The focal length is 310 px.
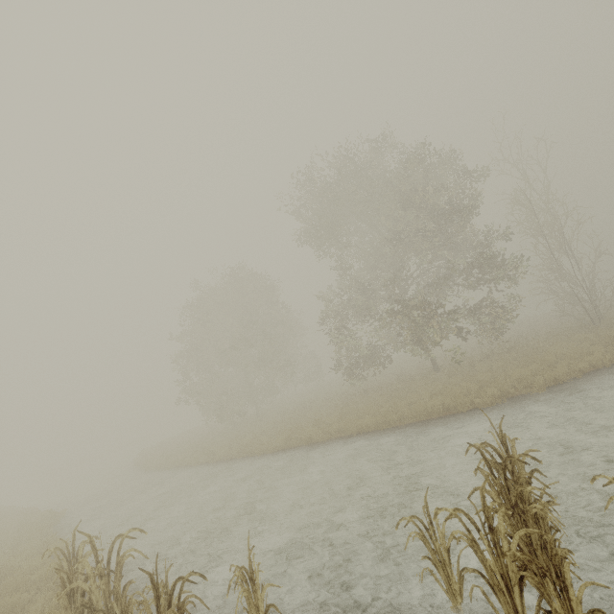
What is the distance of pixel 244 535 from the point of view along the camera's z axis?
8094 millimetres

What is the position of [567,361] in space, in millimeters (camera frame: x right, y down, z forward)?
(10784, 2244, 12711)

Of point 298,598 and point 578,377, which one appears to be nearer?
point 298,598

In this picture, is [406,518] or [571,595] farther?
[406,518]

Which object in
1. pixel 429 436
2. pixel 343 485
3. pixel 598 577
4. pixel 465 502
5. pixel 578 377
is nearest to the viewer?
pixel 598 577

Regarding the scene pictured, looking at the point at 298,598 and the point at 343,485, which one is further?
the point at 343,485

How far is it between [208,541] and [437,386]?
1220 centimetres

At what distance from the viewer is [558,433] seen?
793cm

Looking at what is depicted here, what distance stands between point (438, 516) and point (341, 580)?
2.33 metres

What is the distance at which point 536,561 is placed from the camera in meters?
2.96

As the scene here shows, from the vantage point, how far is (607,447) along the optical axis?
21.7ft

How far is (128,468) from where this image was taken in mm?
28562

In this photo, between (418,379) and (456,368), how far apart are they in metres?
2.91

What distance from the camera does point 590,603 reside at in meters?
3.60

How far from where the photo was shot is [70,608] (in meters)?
4.63

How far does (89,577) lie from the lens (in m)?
4.73

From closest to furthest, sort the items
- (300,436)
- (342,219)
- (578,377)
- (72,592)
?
(72,592) → (578,377) → (300,436) → (342,219)

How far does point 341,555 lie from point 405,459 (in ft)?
14.1

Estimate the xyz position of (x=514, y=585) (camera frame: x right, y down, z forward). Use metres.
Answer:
(2.11, 2.83, 3.12)

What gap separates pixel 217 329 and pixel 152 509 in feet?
59.7

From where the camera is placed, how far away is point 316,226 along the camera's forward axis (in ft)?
68.0

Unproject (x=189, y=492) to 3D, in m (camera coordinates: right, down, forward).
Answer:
(-5.31, 8.39, 13.87)

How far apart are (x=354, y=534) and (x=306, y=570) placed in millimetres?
1234
